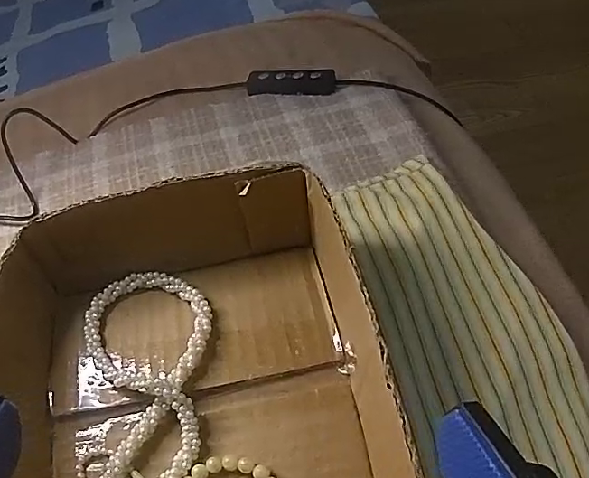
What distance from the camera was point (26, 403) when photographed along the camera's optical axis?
0.246 m

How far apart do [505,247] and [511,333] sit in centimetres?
7.5

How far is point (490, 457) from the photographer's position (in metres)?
0.094

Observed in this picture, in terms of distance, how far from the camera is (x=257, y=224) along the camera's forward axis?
0.296m

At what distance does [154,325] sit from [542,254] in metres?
0.235

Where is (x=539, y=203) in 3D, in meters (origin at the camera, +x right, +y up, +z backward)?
(0.365, 0.052, -0.766)

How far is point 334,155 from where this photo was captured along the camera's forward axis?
36.8 centimetres

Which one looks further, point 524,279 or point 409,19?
point 409,19

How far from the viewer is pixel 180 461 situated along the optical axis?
236 mm

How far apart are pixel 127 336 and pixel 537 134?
0.797 meters

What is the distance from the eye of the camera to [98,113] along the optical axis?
0.435m

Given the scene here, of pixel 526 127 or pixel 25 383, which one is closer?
pixel 25 383

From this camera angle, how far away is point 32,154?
412mm

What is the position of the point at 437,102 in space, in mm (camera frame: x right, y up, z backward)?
(115, 107, -424)

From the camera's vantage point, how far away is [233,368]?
26.9 cm

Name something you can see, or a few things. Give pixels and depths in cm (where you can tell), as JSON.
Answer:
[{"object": "cardboard box", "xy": [379, 339], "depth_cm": 20.8}, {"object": "long pearl necklace", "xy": [172, 393]}]

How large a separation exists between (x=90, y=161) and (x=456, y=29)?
0.943 metres

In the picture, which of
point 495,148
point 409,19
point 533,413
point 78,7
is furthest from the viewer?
point 409,19
